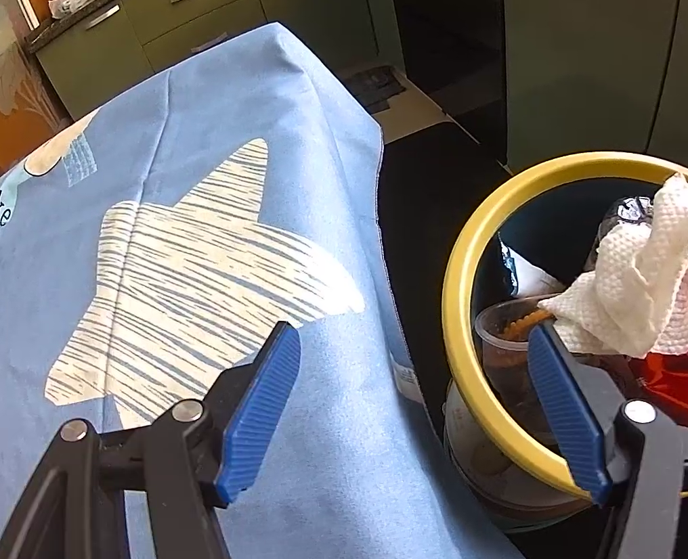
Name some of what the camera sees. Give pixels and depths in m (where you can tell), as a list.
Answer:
- clear plastic container [496,329]
- yellow-rimmed trash bin [485,216]: 0.244 m
- crumpled white paper towel [654,283]: 0.148 m

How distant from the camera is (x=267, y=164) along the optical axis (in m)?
0.255

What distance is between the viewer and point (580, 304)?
190 mm

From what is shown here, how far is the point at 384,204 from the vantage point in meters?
1.131

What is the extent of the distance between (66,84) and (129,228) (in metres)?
1.454

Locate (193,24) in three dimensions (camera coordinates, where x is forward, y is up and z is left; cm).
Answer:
(120.5, 86.6, 57.5)

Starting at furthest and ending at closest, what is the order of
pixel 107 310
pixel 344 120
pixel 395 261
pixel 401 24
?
1. pixel 401 24
2. pixel 395 261
3. pixel 344 120
4. pixel 107 310

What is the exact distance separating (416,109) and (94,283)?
4.393ft

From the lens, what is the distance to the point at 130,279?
0.231m

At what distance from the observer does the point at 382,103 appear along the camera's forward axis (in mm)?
1435

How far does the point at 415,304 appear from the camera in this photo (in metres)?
0.919

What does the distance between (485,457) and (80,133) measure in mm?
528

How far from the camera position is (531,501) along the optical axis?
1.143ft

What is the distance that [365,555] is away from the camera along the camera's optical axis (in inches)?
4.87

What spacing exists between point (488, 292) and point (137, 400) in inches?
8.23

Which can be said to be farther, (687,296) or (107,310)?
(107,310)

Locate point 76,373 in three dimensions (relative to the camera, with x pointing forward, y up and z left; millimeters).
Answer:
(204, -60, 159)

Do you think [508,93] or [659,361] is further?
[508,93]
